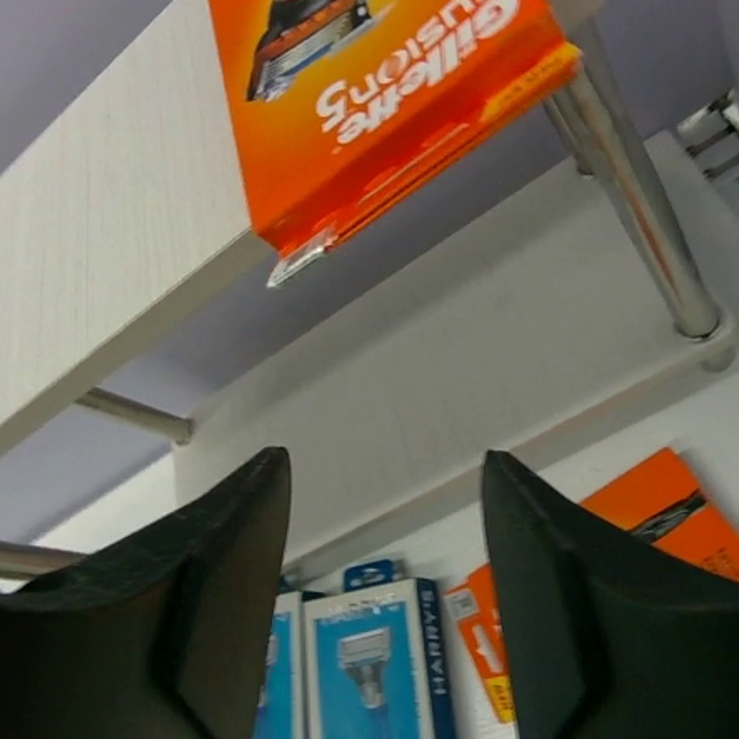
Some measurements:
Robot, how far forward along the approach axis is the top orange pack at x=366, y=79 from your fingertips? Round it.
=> 11 centimetres from the fingertips.
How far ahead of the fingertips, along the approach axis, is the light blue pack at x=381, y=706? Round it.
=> The light blue pack at x=381, y=706: 4 centimetres.
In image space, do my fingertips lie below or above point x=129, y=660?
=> In the photo, the fingertips are above point x=129, y=660.
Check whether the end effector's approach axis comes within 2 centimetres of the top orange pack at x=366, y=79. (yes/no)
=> no
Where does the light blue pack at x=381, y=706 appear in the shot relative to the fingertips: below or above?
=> The light blue pack at x=381, y=706 appears below the fingertips in the shot.
